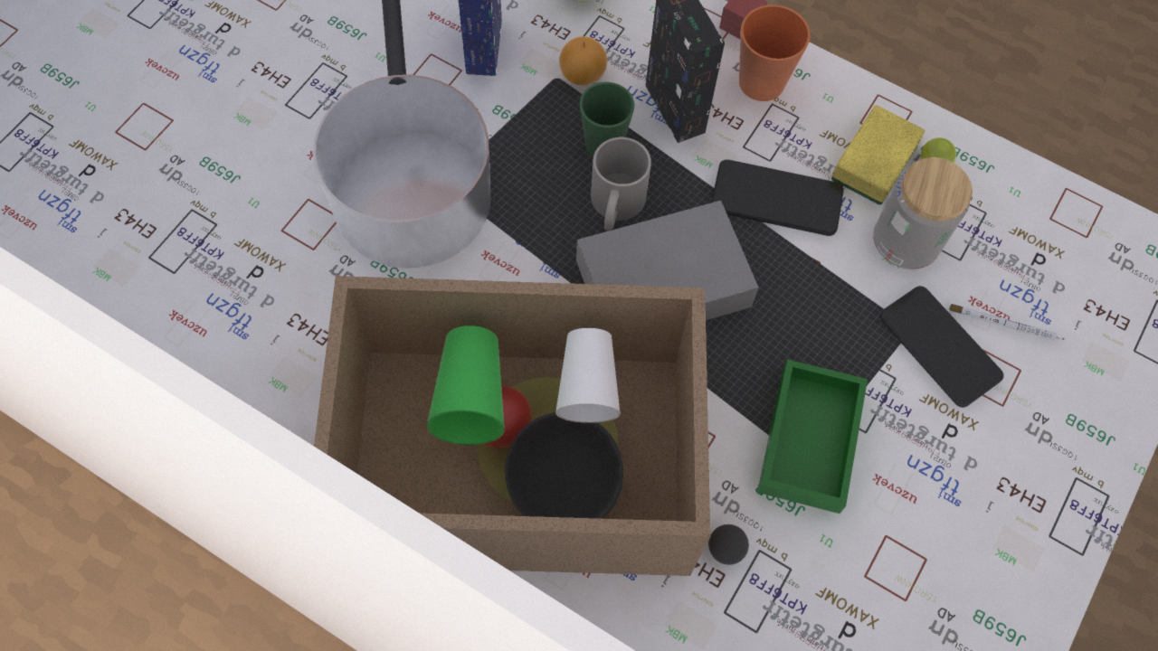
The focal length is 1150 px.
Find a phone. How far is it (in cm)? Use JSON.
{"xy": [942, 346], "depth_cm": 134.5}
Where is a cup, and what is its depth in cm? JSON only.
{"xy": [588, 378], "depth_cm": 115.6}
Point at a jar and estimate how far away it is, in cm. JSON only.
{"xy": [923, 212], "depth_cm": 128.6}
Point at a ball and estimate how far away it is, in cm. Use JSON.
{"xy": [939, 149], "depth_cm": 142.0}
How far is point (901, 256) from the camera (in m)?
1.369
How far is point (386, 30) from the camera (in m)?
1.374
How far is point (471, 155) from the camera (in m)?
1.444
